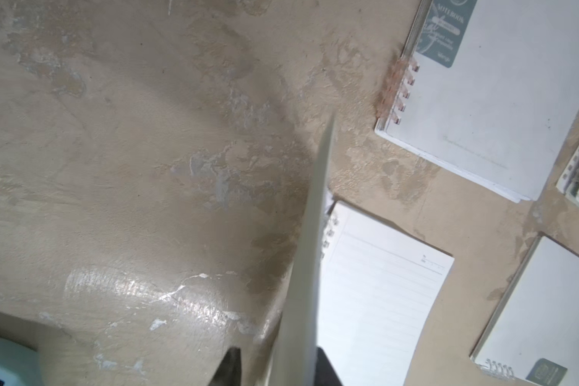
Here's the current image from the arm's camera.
Prompt: Along the approach axis only, how far from the fingertips to the grey printed label at (451, 10)?
(A) 7 inches
(B) 12 inches
Response: A

Prompt: How far forward, along the gripper's axis, is the small notebook at (558, 320) from the tips of the jaws?
(A) 6 inches
(B) 3 inches
Response: A

Prompt: Shift needed to aim at the grey printed label at (451, 10), excluding any forward motion?
(A) right: 5 inches, then up: 5 inches
(B) left: 5 inches, then up: 5 inches
(C) left: 5 inches, then down: 5 inches
(D) right: 5 inches, then down: 5 inches
Response: A

Prompt: Checking alignment with the small notebook at (558, 320): does the arm go left or right?
(A) left
(B) right
Response: B

